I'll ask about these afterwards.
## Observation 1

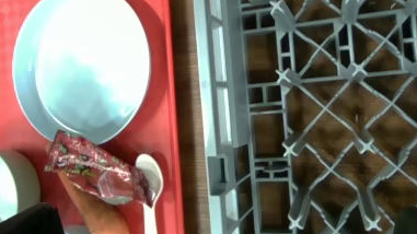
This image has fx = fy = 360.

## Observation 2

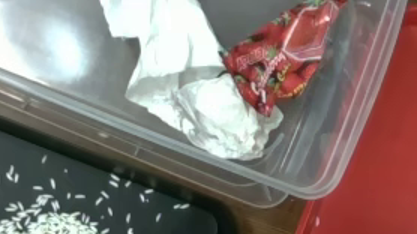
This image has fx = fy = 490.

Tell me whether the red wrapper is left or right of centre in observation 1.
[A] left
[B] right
A
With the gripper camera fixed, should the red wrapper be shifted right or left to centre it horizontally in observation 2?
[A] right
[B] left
B
